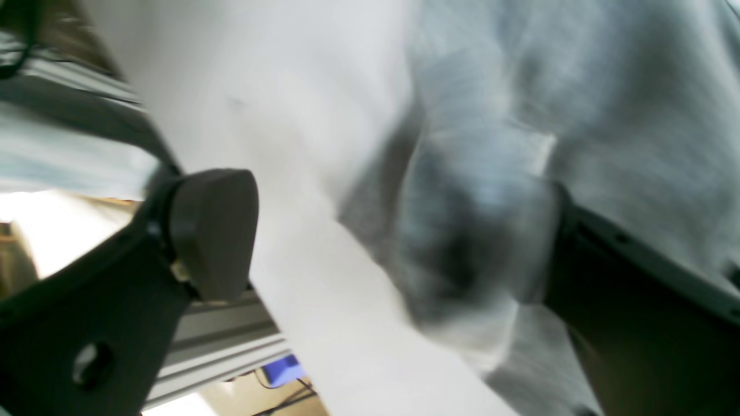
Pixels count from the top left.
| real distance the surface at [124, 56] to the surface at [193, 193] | 49.0 centimeters. |
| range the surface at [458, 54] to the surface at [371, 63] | 6.6 centimeters. |
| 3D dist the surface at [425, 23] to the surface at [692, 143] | 16.8 centimeters. |
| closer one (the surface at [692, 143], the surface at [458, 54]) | The surface at [692, 143]. |
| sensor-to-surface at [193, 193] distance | 6.8 centimeters. |
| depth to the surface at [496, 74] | 19.1 centimeters. |
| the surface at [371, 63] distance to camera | 23.9 centimeters. |
